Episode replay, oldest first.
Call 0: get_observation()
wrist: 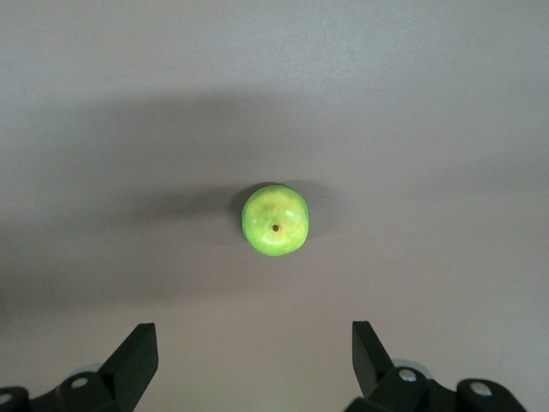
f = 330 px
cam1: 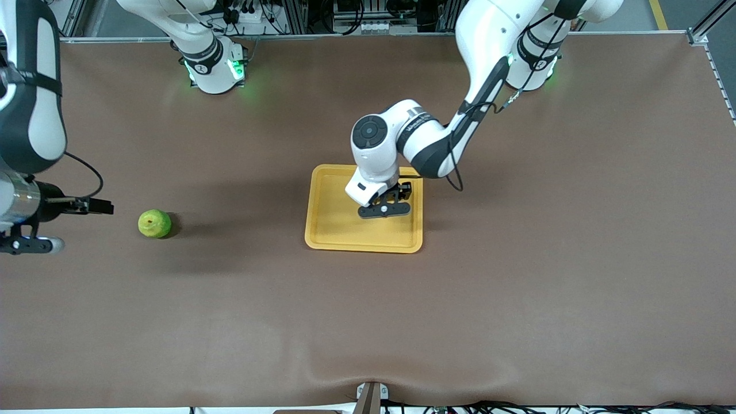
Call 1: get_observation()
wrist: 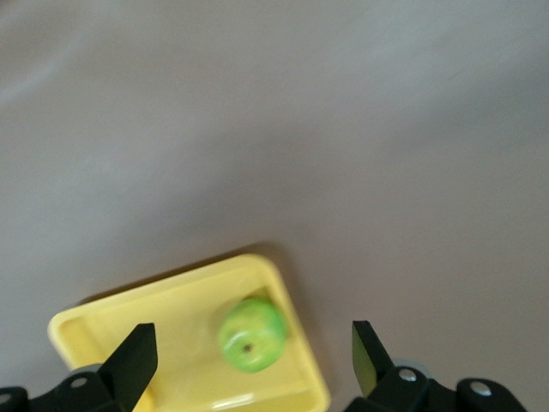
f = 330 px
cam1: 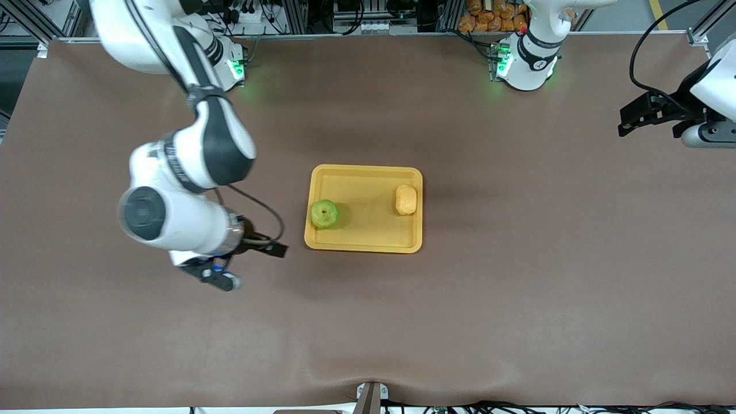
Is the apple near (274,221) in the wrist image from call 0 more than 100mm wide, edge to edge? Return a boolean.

False

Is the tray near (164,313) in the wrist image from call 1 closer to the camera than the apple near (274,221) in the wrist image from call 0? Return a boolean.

False

